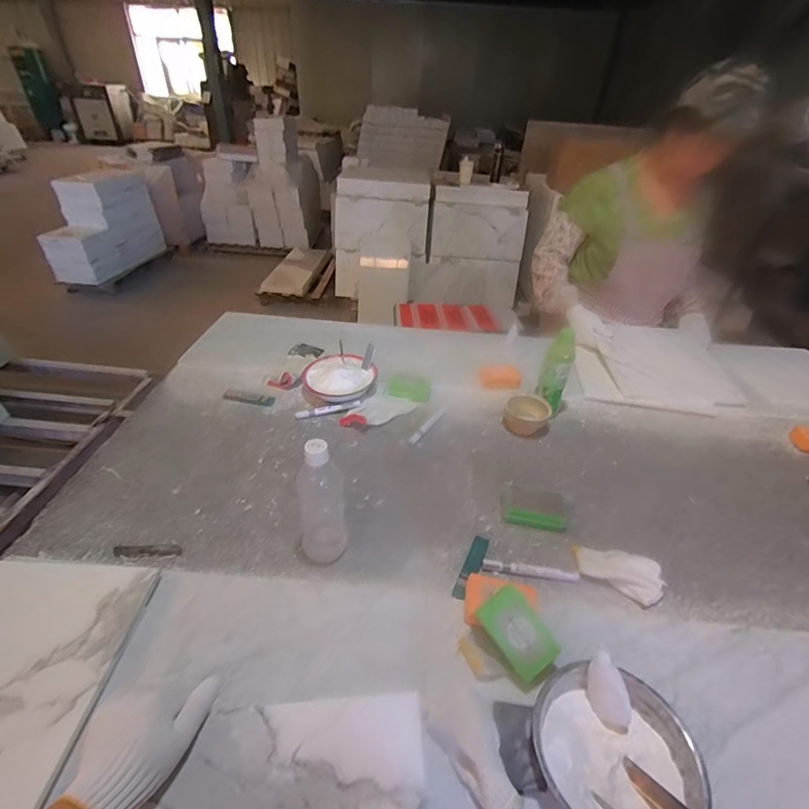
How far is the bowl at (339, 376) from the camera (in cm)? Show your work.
Edge pixels: (301, 378), (376, 378)
True size ≈ 17.4 cm
Size in the image = 376 - 301 = 75 px
Focal length ≈ 440 px
Distance = focal length · true size / size in the image = 440 · 17.4 / 75 = 102.1 cm
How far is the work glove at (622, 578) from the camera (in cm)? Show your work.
Edge pixels: (574, 547), (663, 593)
True size ≈ 15.2 cm
Size in the image = √((663 - 574)² + (593 - 547)²) = 100 px
Distance = focal length · true size / size in the image = 440 · 15.2 / 100 = 66.9 cm
